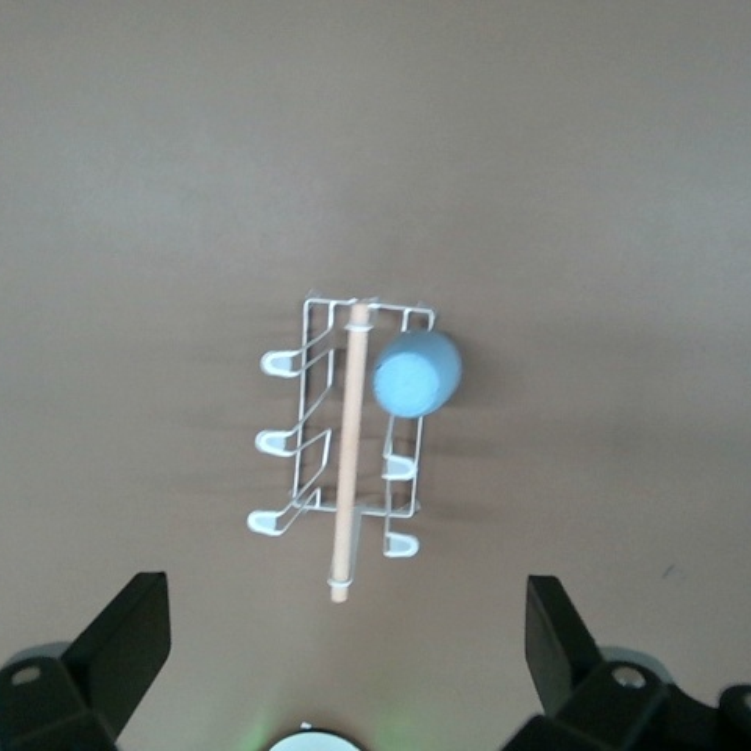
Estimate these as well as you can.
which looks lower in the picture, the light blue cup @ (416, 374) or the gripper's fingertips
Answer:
the gripper's fingertips
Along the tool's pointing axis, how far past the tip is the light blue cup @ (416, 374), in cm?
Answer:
32.5 cm
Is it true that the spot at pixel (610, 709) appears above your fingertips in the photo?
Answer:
no
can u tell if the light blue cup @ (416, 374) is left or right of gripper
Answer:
right
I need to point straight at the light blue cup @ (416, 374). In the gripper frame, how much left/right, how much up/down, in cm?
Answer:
right by 3.5 cm, up by 4.0 cm
